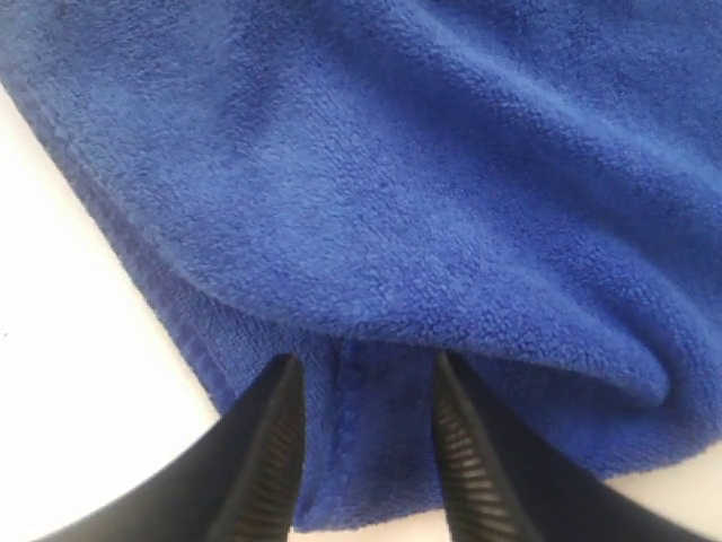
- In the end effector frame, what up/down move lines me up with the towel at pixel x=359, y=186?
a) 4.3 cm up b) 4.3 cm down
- a
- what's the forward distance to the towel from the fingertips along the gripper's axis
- 1.1 cm
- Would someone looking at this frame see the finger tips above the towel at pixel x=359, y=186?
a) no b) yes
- a
